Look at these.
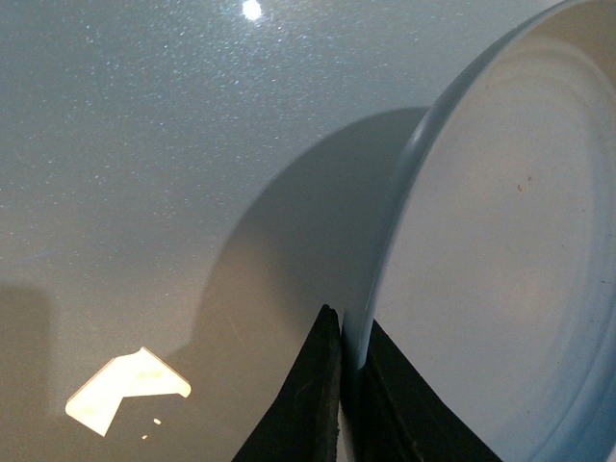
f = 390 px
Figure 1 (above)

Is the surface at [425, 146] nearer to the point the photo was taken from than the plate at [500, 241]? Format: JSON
{"result": true}

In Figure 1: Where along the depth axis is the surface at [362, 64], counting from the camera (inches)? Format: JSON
{"result_in": 5.8}

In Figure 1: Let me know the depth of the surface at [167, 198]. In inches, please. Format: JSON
{"result_in": 4.9}

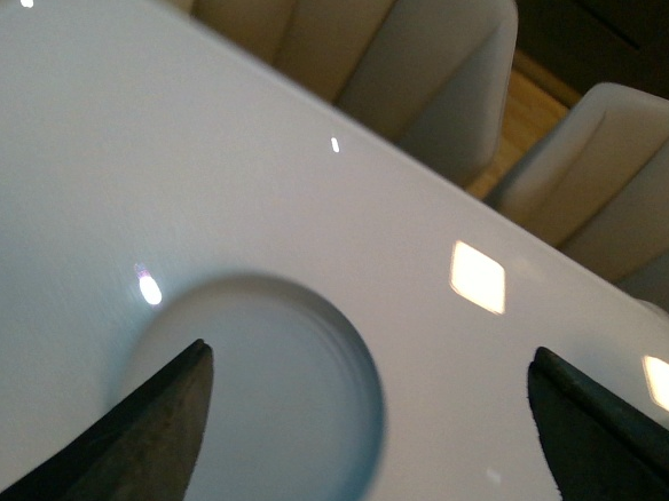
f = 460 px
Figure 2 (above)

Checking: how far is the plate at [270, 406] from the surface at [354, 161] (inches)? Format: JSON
{"result_in": 12.8}

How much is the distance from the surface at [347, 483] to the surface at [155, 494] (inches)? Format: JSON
{"result_in": 11.4}

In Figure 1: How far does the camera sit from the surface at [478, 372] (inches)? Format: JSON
{"result_in": 5.8}

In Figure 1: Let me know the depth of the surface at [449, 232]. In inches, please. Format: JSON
{"result_in": 4.9}

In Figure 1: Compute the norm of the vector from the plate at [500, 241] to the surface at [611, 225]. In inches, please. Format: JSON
{"result_in": 3.4}

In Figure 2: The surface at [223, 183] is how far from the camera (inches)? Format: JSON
{"result_in": 17.3}

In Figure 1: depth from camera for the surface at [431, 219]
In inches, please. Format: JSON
{"result_in": 4.7}

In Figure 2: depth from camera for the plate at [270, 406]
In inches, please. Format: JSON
{"result_in": 13.2}

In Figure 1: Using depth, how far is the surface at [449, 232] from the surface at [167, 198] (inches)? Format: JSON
{"result_in": 3.6}

